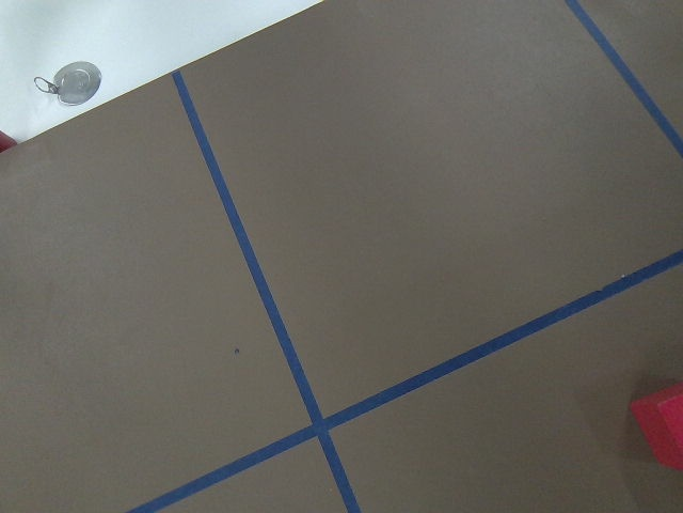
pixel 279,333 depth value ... 454 millimetres
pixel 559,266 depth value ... 439 millimetres
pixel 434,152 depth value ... 482 millimetres
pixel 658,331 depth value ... 415 millimetres
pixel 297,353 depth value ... 447 millimetres
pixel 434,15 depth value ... 522 millimetres
